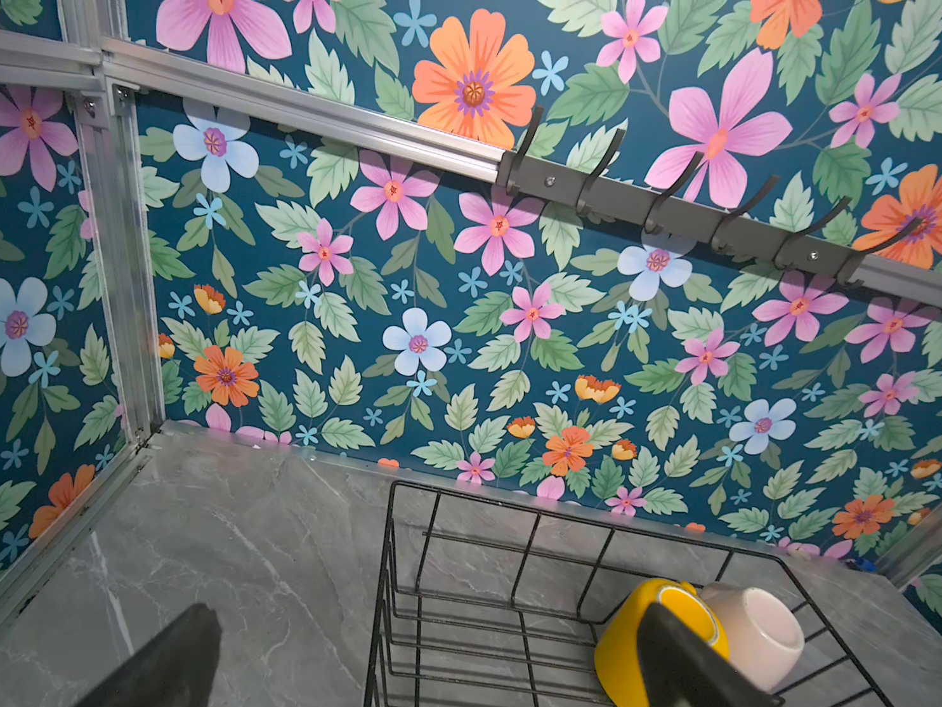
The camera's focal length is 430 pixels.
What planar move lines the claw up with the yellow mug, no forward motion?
right: 0.172m, down: 0.294m

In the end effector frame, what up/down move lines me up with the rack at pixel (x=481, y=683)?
down: 0.326m

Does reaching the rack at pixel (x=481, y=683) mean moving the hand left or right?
right

